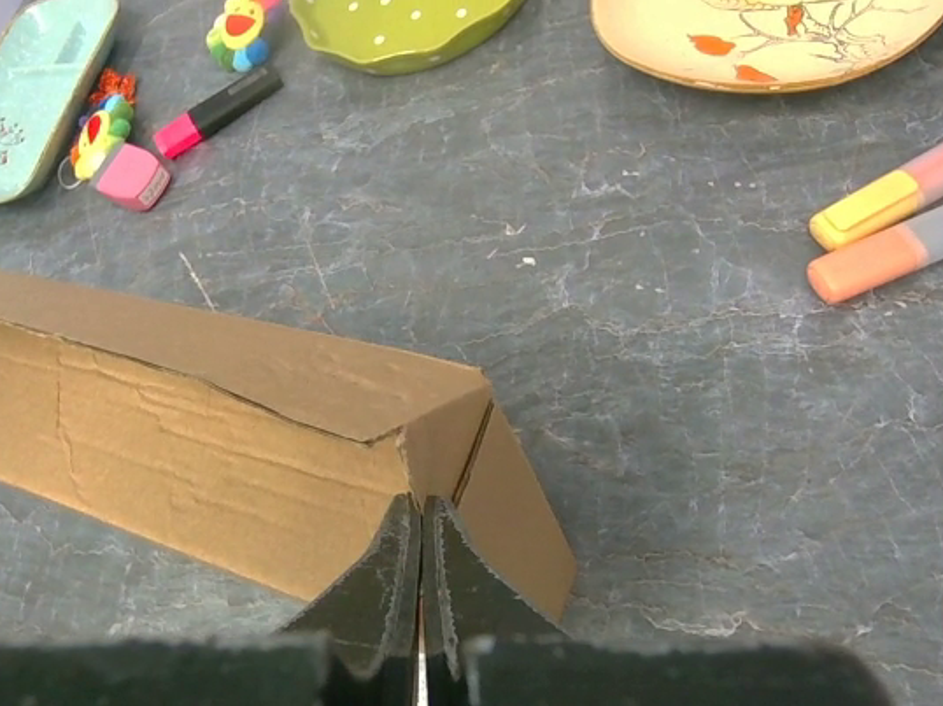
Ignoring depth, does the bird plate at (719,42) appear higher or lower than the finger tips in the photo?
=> Higher.
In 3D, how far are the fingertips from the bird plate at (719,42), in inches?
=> ~14.6 inches.
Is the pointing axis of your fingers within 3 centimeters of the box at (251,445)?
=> No.
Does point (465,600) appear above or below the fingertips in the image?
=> Below.
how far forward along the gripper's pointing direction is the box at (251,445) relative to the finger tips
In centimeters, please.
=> ~3.3 centimeters.
